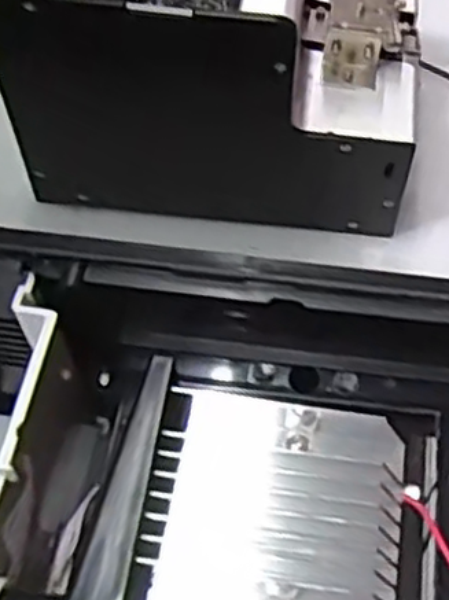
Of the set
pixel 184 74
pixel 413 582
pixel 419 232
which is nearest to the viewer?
pixel 413 582

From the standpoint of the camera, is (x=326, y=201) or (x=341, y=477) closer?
(x=341, y=477)

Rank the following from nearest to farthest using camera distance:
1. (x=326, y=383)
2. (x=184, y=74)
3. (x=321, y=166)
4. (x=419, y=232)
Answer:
(x=326, y=383) → (x=184, y=74) → (x=321, y=166) → (x=419, y=232)

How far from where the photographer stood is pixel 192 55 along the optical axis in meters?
0.34

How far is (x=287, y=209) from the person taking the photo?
1.382ft

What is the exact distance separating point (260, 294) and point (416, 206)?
0.20m

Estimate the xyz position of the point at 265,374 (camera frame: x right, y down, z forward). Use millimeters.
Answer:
(14, 25, 300)

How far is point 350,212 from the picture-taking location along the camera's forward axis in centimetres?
41.5

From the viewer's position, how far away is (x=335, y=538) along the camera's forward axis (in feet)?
0.91

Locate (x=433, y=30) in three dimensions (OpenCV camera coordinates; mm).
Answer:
(122, -157, 487)

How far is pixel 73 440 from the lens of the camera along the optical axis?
37.1 cm

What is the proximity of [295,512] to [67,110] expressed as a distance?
0.20 m

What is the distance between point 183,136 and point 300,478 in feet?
0.55

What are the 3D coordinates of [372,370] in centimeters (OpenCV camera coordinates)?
(5.1, 2.4, 29.6)

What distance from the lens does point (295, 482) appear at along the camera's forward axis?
0.930ft

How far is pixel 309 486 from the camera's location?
283 millimetres

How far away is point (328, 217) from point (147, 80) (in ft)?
0.39

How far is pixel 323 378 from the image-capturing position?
29.7cm

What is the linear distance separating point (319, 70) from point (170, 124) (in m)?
0.07

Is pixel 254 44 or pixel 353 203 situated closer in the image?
pixel 254 44

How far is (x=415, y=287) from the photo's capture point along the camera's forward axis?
0.26 metres

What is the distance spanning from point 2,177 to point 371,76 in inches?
7.80

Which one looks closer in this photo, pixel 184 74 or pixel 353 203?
pixel 184 74
